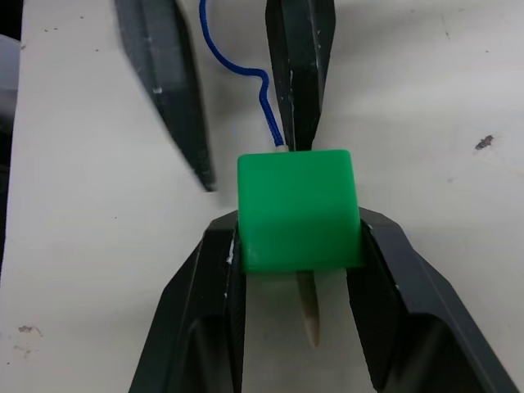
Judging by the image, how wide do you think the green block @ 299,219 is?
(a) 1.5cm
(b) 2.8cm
b
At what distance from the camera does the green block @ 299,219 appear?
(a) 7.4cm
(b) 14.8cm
a
